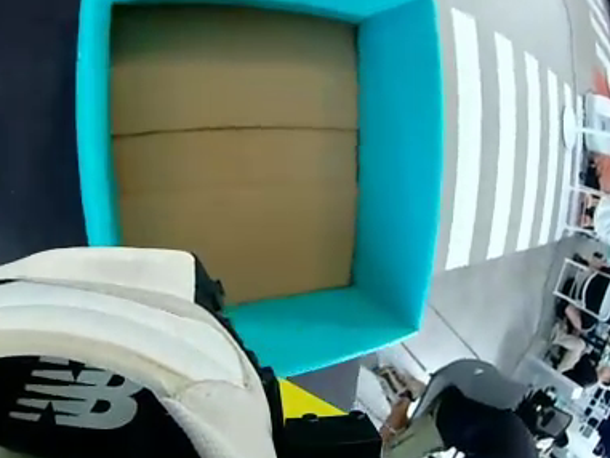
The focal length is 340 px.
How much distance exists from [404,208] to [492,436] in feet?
4.011

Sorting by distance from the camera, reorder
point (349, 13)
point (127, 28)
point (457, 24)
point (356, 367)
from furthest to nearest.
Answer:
point (457, 24) → point (356, 367) → point (349, 13) → point (127, 28)

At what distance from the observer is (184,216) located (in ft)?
1.121

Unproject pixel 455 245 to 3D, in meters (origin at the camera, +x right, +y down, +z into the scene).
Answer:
(0.861, 0.080, 1.789)

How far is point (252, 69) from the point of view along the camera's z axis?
33.6cm

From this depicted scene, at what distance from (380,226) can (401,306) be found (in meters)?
0.096

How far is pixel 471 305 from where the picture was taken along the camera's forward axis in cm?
204.0

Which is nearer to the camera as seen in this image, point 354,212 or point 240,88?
point 240,88

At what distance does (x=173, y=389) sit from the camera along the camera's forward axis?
0.197 ft

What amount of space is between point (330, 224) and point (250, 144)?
5.57 inches

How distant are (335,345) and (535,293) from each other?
10.387ft

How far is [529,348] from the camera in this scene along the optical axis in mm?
2930

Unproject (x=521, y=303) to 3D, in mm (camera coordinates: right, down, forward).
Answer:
(1920, 590, 2469)

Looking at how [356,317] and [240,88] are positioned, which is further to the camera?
[356,317]

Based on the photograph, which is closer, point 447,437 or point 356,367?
point 356,367

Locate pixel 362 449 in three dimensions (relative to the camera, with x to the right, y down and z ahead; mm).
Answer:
(16, 54, 71)

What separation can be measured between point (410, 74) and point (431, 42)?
0.146 feet

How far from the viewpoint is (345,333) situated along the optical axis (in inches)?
13.58

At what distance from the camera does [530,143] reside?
1969 mm

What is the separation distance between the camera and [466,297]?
1.983 meters

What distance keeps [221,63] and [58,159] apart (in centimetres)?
19.7

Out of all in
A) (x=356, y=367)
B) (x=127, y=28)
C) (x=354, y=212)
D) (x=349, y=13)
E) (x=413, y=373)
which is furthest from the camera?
(x=413, y=373)

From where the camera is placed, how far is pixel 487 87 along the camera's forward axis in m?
1.650
